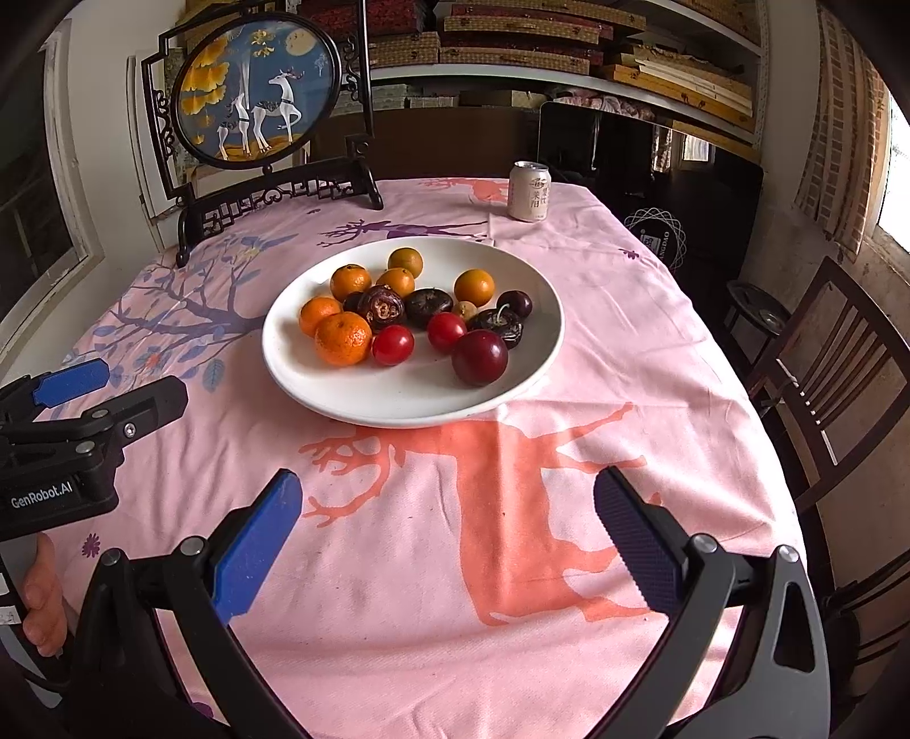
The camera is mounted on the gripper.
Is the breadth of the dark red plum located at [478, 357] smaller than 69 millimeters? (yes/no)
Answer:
Yes.
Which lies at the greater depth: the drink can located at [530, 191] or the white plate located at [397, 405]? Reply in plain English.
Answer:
As for the drink can located at [530, 191] and the white plate located at [397, 405], the farther away is the drink can.
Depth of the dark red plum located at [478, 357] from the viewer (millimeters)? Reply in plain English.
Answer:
The dark red plum located at [478, 357] appears at a camera distance of 239 millimeters.
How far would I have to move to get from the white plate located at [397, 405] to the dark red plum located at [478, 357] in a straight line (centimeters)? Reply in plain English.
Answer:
The Euclidean distance from the white plate located at [397, 405] to the dark red plum located at [478, 357] measures 6.6 centimeters.
